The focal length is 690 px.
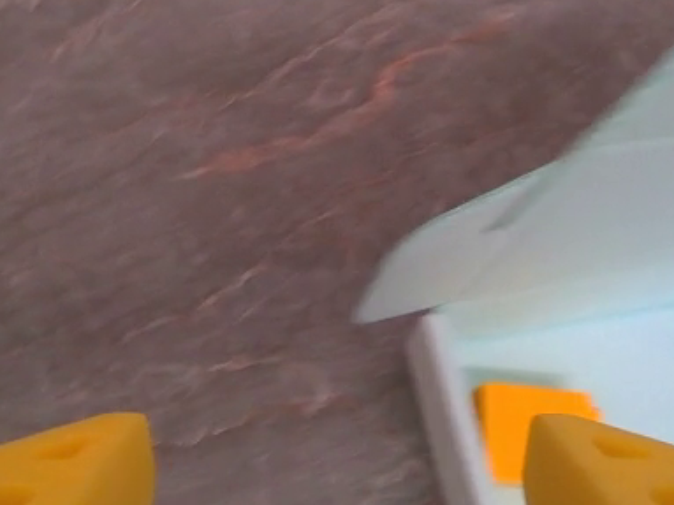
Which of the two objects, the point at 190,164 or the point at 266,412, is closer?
the point at 266,412

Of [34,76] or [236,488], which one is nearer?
[236,488]

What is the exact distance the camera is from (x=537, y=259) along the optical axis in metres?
0.19

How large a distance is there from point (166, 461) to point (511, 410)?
4.56 inches

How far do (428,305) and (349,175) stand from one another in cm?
8.8

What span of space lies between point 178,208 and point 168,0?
0.356 ft

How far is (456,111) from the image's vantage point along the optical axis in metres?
0.31

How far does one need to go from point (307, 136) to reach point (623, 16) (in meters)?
0.18

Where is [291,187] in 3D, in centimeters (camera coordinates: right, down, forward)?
(-1.9, -2.7, 28.0)

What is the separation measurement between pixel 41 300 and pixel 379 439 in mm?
129

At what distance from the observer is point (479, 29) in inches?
12.95

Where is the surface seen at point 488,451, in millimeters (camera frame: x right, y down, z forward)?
(49, 64, 231)

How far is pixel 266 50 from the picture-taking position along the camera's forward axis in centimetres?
30.7

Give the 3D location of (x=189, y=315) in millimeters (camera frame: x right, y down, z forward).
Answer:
(-54, 23, 253)

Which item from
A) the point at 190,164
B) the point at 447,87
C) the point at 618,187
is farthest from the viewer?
the point at 447,87

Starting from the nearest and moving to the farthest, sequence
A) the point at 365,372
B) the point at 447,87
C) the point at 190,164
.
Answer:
1. the point at 365,372
2. the point at 190,164
3. the point at 447,87

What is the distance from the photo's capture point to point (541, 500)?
9.1 cm

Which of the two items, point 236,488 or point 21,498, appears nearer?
point 21,498

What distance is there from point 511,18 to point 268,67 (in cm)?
12.6

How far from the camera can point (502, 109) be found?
1.017 ft

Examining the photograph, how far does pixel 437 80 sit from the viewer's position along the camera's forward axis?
31.2cm

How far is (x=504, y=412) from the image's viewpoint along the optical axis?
0.24 meters

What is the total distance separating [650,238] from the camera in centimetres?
19.0
